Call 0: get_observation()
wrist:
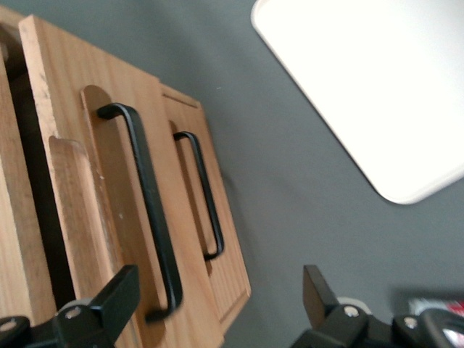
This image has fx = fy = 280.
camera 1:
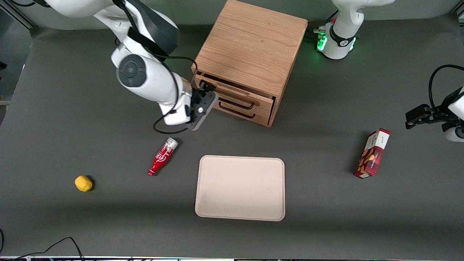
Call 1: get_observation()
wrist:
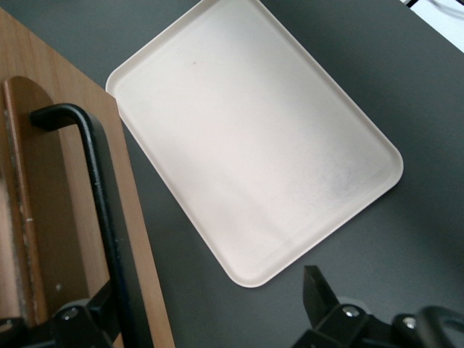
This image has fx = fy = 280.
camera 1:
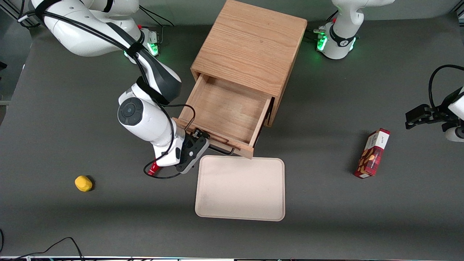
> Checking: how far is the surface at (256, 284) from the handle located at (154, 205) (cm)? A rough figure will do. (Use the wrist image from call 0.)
32
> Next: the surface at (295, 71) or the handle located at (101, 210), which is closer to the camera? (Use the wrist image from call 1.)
handle located at (101, 210)
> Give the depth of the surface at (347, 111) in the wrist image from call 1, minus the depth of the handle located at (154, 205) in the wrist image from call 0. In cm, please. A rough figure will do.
16
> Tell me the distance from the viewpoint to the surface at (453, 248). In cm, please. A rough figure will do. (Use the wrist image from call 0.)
38
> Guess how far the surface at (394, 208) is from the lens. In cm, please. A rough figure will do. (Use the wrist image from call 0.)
40
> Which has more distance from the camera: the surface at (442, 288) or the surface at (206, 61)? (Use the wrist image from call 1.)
surface at (206, 61)
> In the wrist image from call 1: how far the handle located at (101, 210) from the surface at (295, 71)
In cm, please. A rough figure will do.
35
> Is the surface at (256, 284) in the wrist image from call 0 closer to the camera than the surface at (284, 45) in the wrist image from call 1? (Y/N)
N
